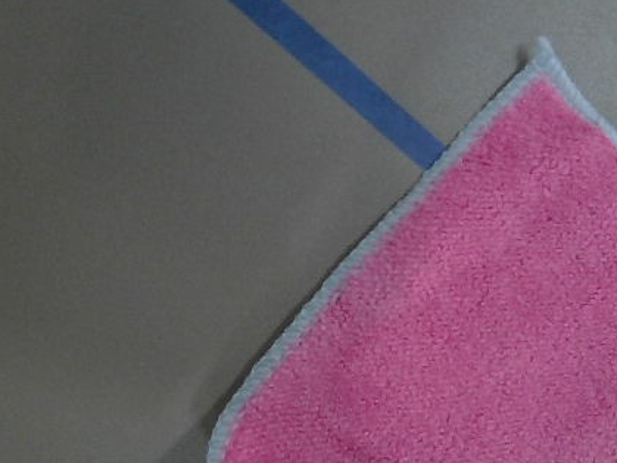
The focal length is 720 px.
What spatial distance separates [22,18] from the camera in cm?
19.5

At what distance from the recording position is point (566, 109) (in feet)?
0.730

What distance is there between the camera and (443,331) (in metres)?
0.214

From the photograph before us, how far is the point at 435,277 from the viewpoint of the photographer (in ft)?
0.701

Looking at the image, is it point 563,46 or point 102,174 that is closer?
point 102,174

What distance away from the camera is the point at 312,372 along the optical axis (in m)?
0.207

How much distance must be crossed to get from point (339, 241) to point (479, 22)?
0.080m

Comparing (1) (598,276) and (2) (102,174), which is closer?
(2) (102,174)

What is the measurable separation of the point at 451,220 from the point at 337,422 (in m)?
0.068

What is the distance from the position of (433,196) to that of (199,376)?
0.085m

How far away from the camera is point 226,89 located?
20.5cm

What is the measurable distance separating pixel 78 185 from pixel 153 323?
4.1 cm

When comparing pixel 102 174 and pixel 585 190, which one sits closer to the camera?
pixel 102 174

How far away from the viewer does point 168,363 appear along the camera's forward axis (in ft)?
0.670

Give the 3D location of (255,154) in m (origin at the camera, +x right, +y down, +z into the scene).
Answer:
(-0.014, -0.021, 0.207)

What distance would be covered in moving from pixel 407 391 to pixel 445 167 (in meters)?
0.068

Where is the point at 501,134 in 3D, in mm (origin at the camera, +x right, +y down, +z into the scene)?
(59, -30, 219)

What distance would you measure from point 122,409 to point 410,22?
136 millimetres

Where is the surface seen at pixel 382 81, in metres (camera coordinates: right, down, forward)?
(0.022, -0.044, 0.213)

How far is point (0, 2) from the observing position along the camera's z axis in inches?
7.64

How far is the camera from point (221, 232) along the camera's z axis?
20.6 centimetres
